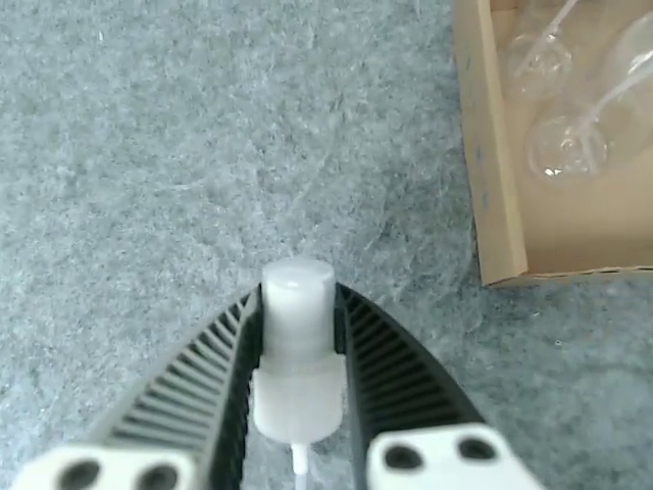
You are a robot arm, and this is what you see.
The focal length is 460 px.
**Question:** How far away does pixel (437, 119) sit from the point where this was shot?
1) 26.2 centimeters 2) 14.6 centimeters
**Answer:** 1

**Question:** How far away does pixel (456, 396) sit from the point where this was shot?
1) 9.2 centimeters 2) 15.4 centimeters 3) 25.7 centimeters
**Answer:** 1

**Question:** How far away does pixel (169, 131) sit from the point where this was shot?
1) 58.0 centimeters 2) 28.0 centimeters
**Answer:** 2

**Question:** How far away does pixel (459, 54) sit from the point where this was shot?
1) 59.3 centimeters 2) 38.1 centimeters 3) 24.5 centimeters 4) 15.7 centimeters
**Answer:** 3

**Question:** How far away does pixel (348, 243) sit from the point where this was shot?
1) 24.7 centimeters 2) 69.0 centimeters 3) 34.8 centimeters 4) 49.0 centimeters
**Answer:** 1

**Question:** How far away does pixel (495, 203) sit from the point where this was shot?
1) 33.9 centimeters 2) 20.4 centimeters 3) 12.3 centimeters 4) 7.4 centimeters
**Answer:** 2

